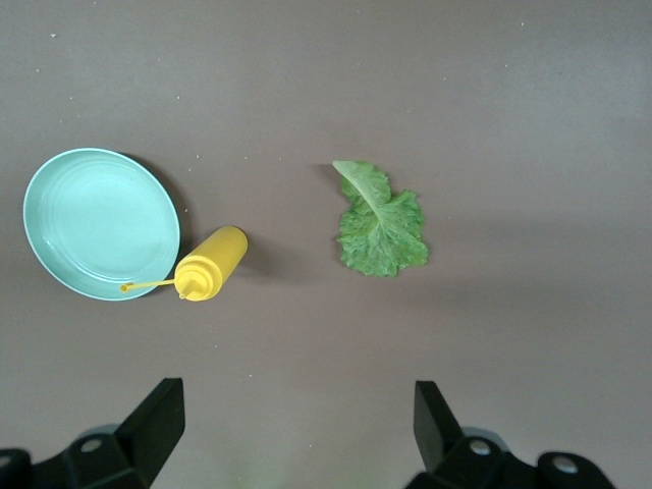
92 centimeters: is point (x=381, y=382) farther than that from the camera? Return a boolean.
False
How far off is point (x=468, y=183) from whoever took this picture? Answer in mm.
497 millimeters.
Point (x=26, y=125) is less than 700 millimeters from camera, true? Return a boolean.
True
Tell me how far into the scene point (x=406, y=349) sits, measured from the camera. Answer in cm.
Estimated at 56.1 centimeters.
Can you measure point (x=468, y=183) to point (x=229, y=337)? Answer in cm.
Approximately 38.6 centimeters.
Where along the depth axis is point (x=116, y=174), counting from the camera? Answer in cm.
Approximately 49.6 centimeters.
